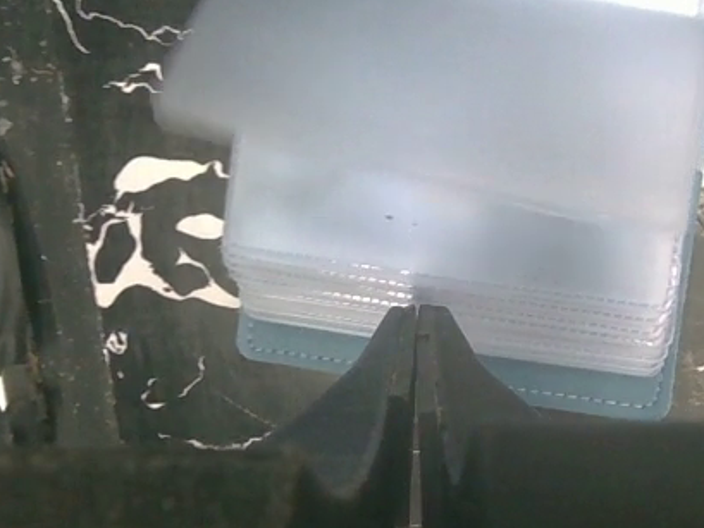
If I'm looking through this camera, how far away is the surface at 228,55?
Around 16.7 centimeters

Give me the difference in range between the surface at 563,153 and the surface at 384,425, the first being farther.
Around 6.0 centimeters

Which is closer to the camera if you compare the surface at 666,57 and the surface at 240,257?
The surface at 666,57

